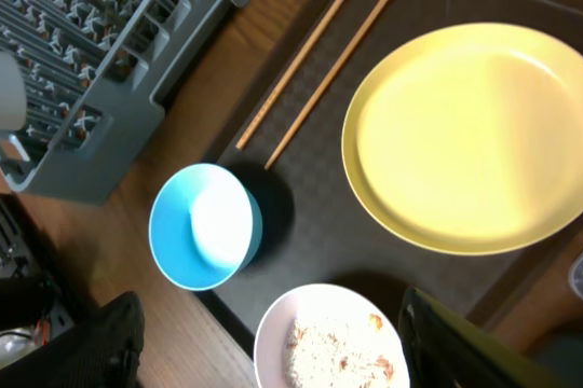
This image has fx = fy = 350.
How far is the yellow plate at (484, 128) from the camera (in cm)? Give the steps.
Real size ≈ 18.4 cm
Edge pixels: (477, 23), (477, 254)
Size in the image = 254 - 23 = 231 px
Distance from the camera = focal length × real size / size in the image = 350 × 18.4 / 231 = 27.9 cm
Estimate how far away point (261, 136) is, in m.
0.37
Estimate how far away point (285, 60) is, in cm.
37.2
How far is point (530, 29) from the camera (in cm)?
26.1
